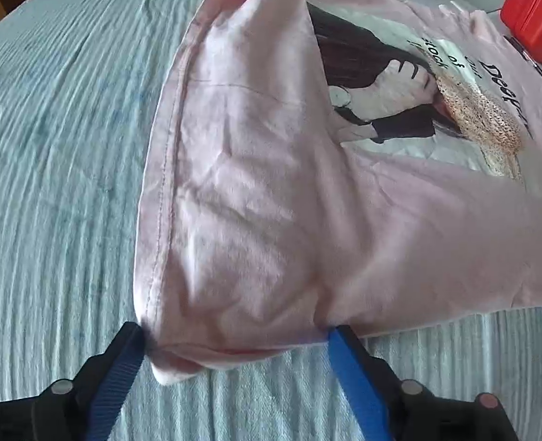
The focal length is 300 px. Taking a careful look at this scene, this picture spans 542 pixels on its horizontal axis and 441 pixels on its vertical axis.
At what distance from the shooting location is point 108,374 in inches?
2.67

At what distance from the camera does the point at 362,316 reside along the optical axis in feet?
0.400

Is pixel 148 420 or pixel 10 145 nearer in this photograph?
pixel 148 420

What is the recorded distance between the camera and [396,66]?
206 millimetres

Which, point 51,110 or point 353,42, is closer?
point 51,110

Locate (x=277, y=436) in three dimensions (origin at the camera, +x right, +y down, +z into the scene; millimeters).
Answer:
(6, 89, 99)

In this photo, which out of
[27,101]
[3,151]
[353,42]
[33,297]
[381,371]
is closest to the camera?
[381,371]

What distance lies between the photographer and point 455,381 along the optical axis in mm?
115

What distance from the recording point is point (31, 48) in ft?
0.638

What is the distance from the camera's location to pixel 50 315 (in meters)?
0.107

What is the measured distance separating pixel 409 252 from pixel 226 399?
10.9 cm

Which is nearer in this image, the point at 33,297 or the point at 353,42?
the point at 33,297

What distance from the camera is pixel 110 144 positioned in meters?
0.148

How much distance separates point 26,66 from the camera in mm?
181

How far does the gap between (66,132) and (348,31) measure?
0.243m

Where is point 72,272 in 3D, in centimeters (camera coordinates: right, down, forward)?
(-9.4, 2.4, 11.7)

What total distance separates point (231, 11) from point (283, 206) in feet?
0.652

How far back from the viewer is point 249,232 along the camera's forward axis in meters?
0.126

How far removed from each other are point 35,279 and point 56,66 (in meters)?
0.189

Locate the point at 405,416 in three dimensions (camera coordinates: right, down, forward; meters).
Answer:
(0.038, 0.050, 0.060)

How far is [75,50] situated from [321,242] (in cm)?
25.9

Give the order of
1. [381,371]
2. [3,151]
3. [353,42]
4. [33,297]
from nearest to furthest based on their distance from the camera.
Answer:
[381,371], [33,297], [3,151], [353,42]

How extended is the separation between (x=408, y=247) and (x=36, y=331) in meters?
0.189
